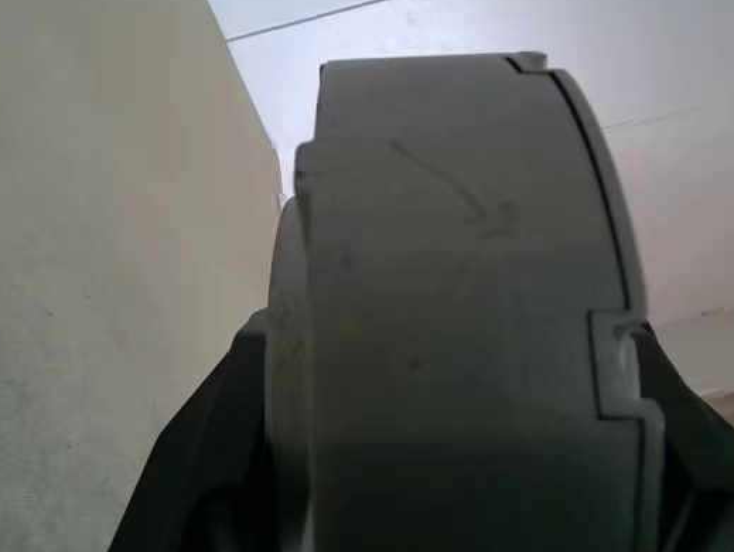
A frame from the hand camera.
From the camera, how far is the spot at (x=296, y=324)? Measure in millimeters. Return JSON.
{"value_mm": 66}
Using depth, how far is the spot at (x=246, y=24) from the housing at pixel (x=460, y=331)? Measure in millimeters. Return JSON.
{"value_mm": 775}
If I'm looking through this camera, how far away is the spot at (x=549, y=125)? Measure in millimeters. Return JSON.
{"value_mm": 72}
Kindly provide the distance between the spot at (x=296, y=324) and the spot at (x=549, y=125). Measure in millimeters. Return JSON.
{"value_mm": 41}
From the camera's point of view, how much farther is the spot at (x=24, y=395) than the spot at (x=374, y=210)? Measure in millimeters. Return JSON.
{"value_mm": 153}
